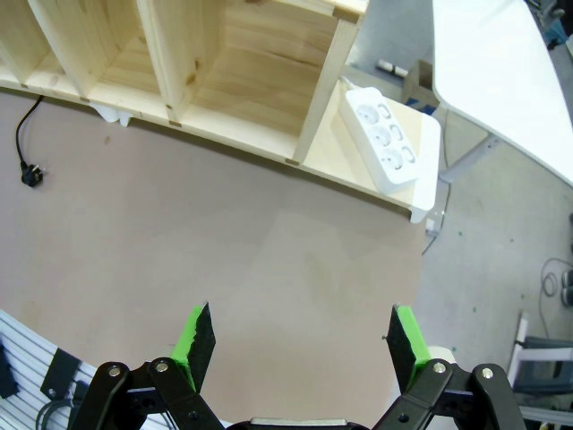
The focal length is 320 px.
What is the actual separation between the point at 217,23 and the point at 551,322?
2350 mm

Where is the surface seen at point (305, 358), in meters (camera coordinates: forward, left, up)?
(0.456, -0.028, -0.202)

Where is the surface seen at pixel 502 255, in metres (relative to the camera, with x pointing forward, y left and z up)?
(1.610, -1.263, -0.192)

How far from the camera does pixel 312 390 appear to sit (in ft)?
1.455

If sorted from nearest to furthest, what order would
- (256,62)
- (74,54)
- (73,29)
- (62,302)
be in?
1. (73,29)
2. (74,54)
3. (62,302)
4. (256,62)

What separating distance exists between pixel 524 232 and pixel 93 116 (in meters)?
2.233

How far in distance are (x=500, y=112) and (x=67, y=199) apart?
3.322 ft

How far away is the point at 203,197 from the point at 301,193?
15.8 cm

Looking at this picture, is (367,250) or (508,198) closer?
(367,250)

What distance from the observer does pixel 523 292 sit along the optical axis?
157.0 centimetres

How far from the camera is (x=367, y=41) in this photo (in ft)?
6.275

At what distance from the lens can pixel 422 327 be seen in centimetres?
141.7

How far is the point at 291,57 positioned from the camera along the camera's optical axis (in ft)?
1.666

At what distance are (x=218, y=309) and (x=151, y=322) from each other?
0.342ft

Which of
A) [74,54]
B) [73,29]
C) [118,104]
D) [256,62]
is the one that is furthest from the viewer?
[256,62]

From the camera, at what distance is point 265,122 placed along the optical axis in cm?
47.8

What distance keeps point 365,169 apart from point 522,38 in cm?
110.7

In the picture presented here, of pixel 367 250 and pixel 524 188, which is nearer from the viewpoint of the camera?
pixel 367 250

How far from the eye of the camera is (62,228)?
453 mm

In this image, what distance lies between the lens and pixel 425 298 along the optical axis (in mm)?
1462

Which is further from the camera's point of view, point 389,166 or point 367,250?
point 367,250

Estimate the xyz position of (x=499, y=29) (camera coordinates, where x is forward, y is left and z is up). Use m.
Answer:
(0.868, -0.789, 0.720)

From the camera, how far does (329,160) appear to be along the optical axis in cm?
49.9
